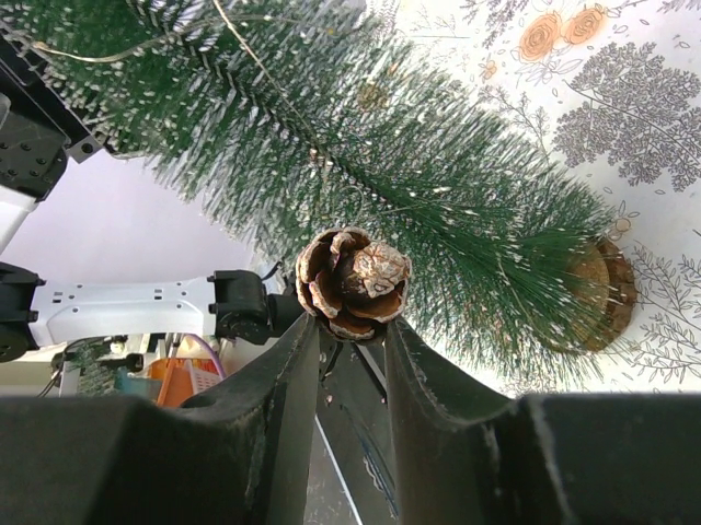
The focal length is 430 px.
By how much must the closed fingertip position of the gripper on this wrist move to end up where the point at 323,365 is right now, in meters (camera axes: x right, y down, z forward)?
(-0.040, 0.112, 0.423)

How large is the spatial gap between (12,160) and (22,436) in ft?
1.23

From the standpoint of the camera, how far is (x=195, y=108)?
14.9 cm

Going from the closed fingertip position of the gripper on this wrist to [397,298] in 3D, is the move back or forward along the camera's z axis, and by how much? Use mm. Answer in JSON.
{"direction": "back", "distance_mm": 19}

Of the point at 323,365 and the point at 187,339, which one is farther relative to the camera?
the point at 187,339

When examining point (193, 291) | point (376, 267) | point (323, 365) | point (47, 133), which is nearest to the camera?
point (376, 267)

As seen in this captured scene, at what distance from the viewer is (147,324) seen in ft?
1.67

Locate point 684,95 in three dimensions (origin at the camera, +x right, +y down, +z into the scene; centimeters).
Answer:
(20.6, -10.7, 26.5)

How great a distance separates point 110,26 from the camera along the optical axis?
0.433ft

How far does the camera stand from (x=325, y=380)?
0.57 metres

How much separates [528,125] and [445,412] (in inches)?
13.99

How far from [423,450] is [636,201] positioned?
0.944ft

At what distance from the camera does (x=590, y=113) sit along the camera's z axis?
12.38 inches

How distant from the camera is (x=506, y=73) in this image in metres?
0.39

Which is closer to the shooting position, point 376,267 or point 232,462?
point 232,462

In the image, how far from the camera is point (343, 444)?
51.7 centimetres

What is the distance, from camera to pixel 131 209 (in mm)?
754

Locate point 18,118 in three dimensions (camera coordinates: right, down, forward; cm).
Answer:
(-23.5, -10.4, 29.7)

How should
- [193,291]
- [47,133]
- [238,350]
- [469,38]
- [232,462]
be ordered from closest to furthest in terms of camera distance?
[232,462]
[47,133]
[469,38]
[193,291]
[238,350]

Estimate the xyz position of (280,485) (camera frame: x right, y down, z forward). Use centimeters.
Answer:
(-1.2, 3.5, 6.9)

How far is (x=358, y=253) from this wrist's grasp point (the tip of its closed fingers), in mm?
31

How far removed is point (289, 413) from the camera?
79 millimetres

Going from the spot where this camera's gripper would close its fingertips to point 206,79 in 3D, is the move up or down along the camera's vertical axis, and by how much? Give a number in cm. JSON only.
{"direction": "up", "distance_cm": 8.5}

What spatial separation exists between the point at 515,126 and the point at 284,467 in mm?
371

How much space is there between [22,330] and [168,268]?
39.5 cm

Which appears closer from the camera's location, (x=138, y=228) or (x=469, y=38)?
(x=469, y=38)

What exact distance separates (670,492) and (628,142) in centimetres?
32.4
